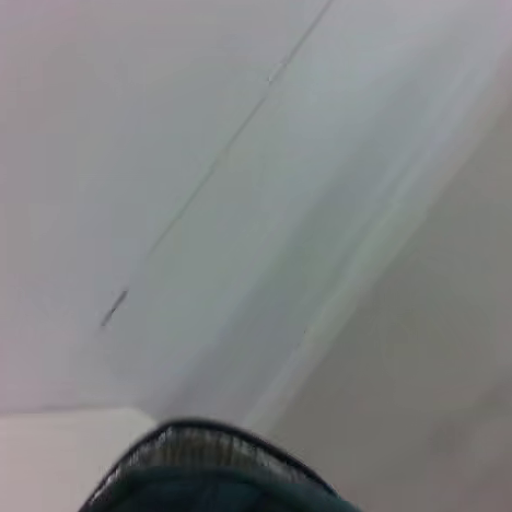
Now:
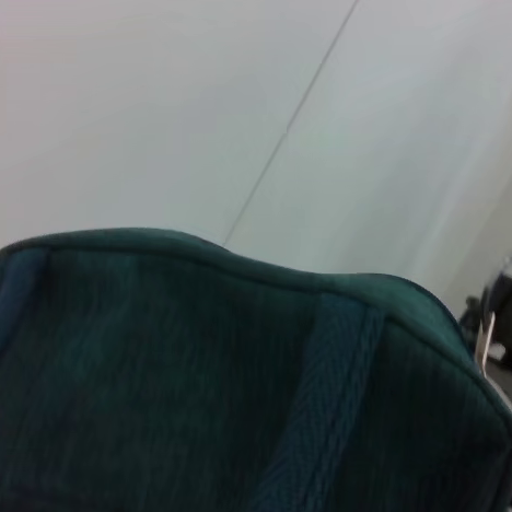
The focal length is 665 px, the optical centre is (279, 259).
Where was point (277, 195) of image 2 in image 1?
[222, 192]
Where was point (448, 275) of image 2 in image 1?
[382, 262]
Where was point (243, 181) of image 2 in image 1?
[186, 179]
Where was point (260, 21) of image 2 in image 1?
[229, 14]
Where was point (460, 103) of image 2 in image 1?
[424, 102]
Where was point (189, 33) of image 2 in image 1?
[144, 24]
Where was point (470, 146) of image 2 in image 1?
[427, 143]
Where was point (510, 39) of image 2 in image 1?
[485, 41]
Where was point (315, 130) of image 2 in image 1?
[272, 128]
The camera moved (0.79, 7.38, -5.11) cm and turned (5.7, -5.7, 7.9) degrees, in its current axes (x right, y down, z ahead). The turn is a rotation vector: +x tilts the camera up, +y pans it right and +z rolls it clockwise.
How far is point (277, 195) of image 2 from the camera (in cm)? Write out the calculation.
Same point in image 1: (222, 192)
Lens distortion: small
Without the rotation = (222, 192) rotated by (-5.7, 5.7, -7.9) degrees = (284, 262)
Disparity in y = 262 - 195 = 67 px
Pixels from centre = 262 - 259 = 3 px
Depth = (focal length · move down - pixels from centre · move ahead) / disparity = (665 · 7.38 - 3 · (-5.11)) / 67 = (4907.7 - (-15.33)) / 67 = 4923.03 / 67 = 73.5 cm
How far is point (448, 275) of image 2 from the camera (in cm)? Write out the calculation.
Same point in image 1: (382, 262)
Lens distortion: small
Without the rotation = (382, 262) rotated by (-5.7, 5.7, -7.9) degrees = (456, 310)
Disparity in y = 310 - 275 = 35 px
Pixels from centre = 310 - 259 = 51 px
Depth = (focal length · move down - pixels from centre · move ahead) / disparity = (665 · 7.38 - 51 · (-5.11)) / 35 = (4907.7 - (-260.61)) / 35 = 5168.31 / 35 = 147.7 cm
